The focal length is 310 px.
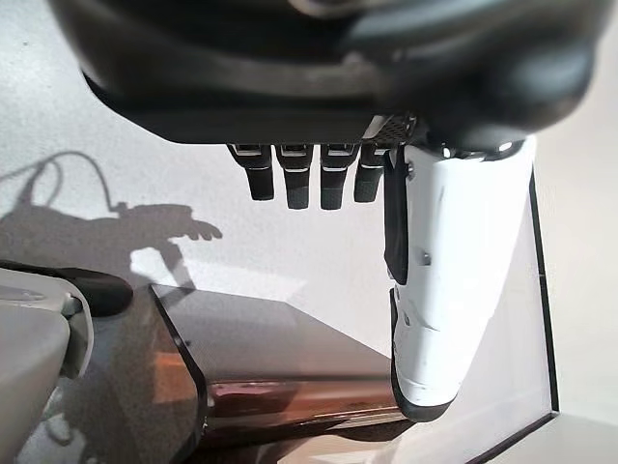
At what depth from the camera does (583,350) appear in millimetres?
1280

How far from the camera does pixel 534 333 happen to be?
1.38 m

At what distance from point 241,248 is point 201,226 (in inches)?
3.55

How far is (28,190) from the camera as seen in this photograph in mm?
450

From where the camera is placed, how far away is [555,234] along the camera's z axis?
1432mm

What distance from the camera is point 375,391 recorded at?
29.2cm

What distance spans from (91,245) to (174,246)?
0.393 feet

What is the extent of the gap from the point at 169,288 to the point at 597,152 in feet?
5.48

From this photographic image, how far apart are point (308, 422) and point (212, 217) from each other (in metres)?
0.44

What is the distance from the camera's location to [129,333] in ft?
1.64

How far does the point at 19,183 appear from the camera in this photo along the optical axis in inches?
17.53

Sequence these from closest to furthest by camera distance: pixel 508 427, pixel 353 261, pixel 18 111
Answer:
pixel 18 111, pixel 353 261, pixel 508 427

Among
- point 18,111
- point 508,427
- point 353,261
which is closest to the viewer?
point 18,111

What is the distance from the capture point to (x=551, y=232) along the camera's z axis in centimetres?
144.7

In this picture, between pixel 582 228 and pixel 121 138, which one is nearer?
pixel 121 138

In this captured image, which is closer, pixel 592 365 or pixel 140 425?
pixel 140 425

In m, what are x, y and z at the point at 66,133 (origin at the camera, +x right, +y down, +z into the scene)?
(-0.390, -0.146, 0.484)

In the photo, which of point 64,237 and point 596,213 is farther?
point 596,213

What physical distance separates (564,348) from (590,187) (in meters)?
0.70

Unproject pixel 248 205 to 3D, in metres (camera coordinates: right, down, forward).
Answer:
(-0.143, -0.047, 0.652)

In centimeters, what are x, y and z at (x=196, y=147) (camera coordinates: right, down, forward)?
(-23.2, -15.5, 60.2)

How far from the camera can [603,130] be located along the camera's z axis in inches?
50.52

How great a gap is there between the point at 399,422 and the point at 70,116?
63.0 cm
